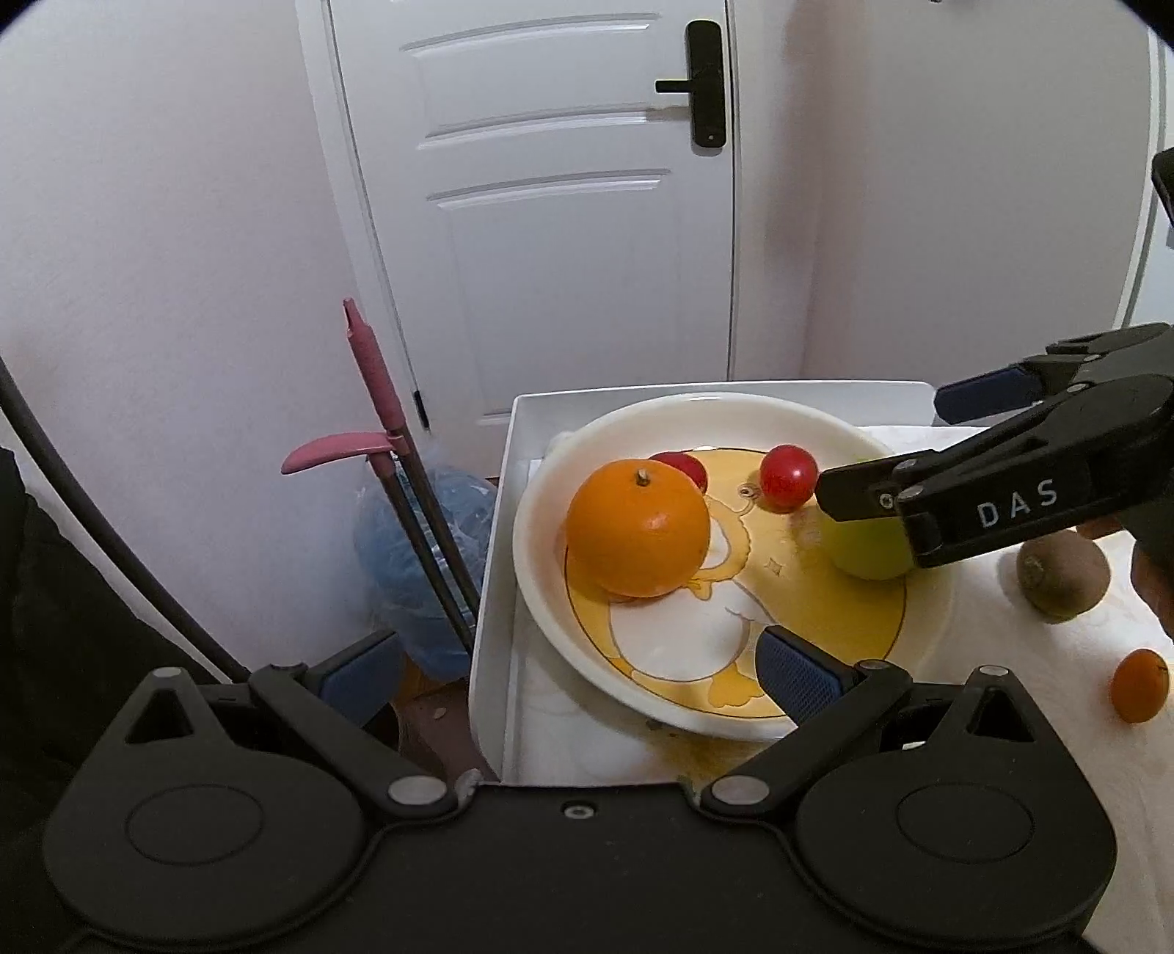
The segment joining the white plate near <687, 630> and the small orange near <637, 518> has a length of 54 mm.
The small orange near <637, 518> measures 57 mm across.
